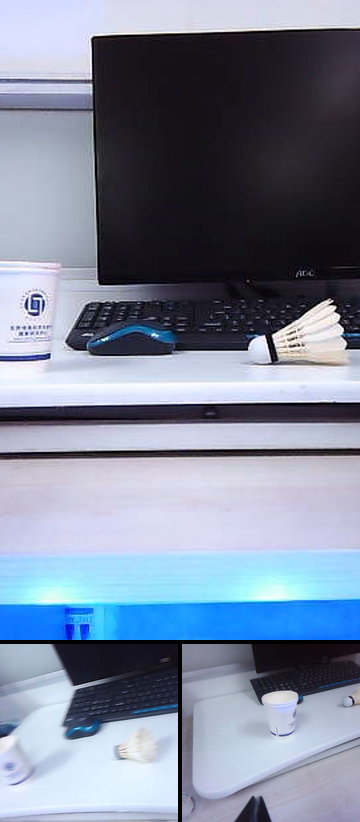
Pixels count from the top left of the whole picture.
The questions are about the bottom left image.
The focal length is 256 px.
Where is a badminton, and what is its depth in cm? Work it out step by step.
Location: (136, 746)
Edges: (126, 759), (154, 738)
Span in pixels = sqrt((154 - 126)^2 + (759 - 738)^2) = 35 px
Physical span: about 6.5 cm
Depth = focal length * physical span / span in pixels = 256 * 6.5 / 35 = 47.5 cm
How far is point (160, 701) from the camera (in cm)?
58.6
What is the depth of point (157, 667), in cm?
66.9
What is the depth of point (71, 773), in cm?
51.2
